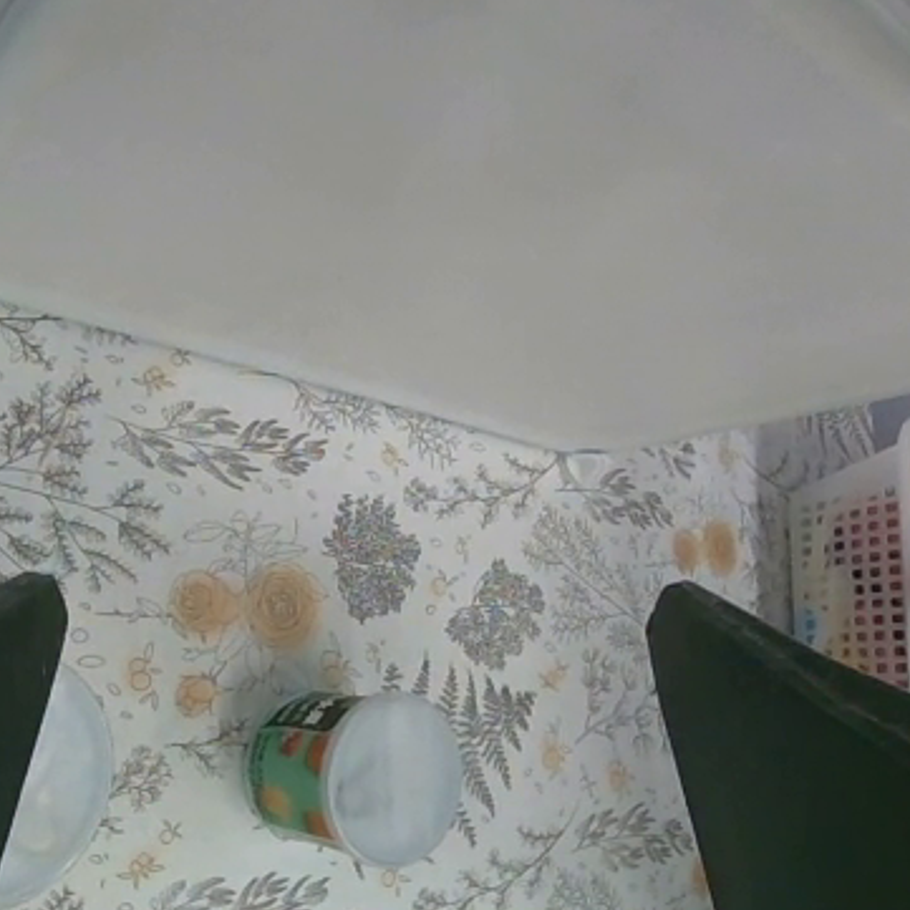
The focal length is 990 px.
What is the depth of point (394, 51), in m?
0.23
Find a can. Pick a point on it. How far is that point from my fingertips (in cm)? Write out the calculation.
Where the fingertips would meet: pixel (344, 600), depth ≈ 14.9 cm
Can: pixel (349, 772), depth ≈ 37.9 cm
Forward = object depth − fingertip depth = 37.9 − 14.9 = 23.0 cm
Right of the fingertips ≈ -0.4 cm
Down from the fingertips ≈ 9.5 cm
Total distance = √(forward² + right² + down²) = √(23.0² + (-0.4)² + 9.5²) = 24.9 cm
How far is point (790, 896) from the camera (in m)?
0.10
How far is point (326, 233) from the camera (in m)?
0.32
